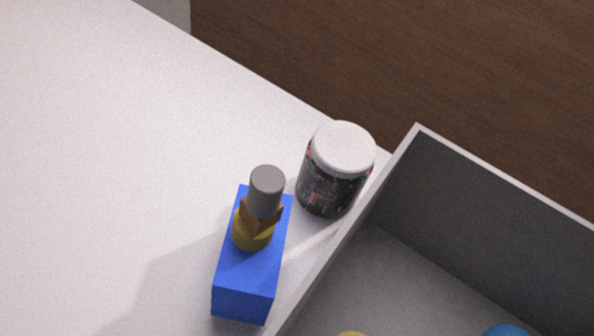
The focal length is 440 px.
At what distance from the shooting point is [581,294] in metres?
0.427

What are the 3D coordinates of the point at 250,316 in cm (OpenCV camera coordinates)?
(-4.5, 14.4, 43.0)

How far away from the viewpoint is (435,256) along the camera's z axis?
1.686ft

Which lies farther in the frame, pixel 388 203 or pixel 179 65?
pixel 179 65

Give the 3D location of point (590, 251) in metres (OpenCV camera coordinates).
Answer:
(0.251, 0.072, 0.391)

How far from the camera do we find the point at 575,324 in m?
0.456

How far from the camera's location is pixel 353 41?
96.4 cm

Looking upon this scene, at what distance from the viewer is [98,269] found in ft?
1.488

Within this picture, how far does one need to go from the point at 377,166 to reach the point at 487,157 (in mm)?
478

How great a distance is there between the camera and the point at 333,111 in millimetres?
1134

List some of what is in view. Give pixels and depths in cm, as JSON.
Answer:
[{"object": "jar", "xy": [335, 169], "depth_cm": 45.7}, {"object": "block", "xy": [248, 272], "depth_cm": 39.2}]

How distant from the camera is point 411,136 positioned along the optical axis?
15.85 inches

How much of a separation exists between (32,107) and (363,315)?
1.572ft

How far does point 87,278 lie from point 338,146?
29.4cm

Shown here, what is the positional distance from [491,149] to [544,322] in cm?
53.2

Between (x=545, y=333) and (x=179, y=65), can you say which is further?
(x=179, y=65)

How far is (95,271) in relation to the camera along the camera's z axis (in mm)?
451

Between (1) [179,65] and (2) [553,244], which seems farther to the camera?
(1) [179,65]
